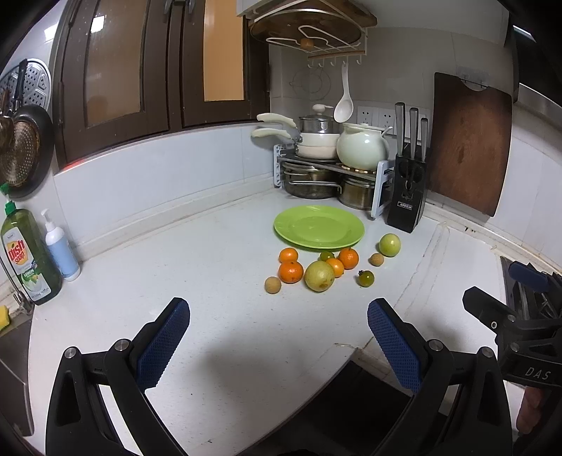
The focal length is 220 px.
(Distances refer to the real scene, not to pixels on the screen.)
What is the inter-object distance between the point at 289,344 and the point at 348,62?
773 mm

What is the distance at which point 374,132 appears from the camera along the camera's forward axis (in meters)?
0.48

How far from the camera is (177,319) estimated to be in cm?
9.0

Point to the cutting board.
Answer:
[469, 144]

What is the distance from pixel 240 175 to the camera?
70.0 cm

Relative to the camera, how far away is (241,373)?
223mm

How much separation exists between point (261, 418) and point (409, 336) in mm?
200

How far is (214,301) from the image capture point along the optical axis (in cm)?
32.8

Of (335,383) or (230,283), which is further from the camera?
(230,283)

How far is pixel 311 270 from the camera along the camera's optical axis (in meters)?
0.34

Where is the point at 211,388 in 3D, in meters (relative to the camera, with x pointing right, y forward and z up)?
(-0.080, 0.202, -0.179)

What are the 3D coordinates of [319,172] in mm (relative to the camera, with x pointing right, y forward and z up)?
(127, 646, 205)

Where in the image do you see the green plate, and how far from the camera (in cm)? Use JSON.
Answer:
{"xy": [319, 227], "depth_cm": 52.6}

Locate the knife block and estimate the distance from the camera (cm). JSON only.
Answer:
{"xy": [407, 191], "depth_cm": 47.4}

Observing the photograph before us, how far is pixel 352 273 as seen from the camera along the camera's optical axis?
1.247ft

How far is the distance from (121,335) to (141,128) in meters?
0.54

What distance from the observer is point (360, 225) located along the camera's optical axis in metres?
0.51

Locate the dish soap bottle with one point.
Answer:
(26, 253)

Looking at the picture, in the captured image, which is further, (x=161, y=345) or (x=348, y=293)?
(x=348, y=293)

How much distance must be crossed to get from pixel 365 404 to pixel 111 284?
0.49m

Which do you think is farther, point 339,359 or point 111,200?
point 111,200
